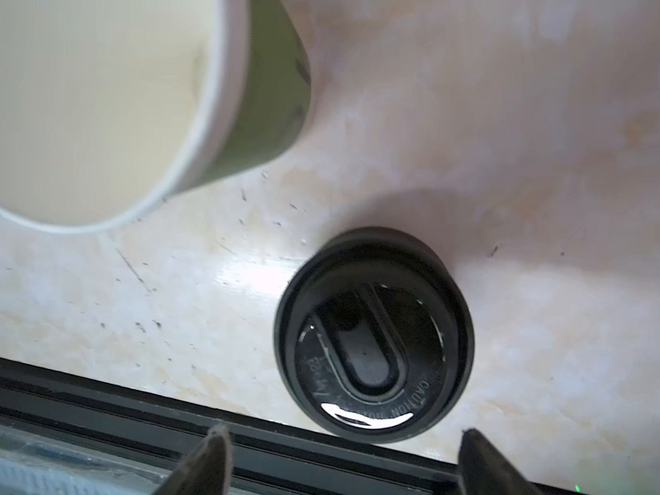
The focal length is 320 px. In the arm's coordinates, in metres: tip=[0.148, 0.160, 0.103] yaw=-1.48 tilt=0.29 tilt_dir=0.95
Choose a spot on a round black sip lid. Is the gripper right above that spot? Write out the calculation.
Round black sip lid: pixel (374, 335)
Spot straight below the gripper: (356, 377)
Gap right in the picture: about 0.007 m
Gap up in the picture: about 0.017 m
Picture right, in the arm's axes = (cos(yaw), sin(yaw)) = (cos(-1.48), sin(-1.48)) = (0.091, -0.996)
Picture up, in the arm's axes = (-sin(yaw), cos(yaw)) = (0.996, 0.091)
Move = gap right * picture right + gap up * picture up = 0.007 * (0.091, -0.996) + 0.017 * (0.996, 0.091) = (0.018, -0.005) m
New position = tip + move = (0.148, 0.160) + (0.018, -0.005) = (0.166, 0.155) m
Length of the move = sqrt(0.018^2 + (-0.005)^2) = 0.019 m
Lined up (within 0.02 m)? 0.019 < 0.02, so yes
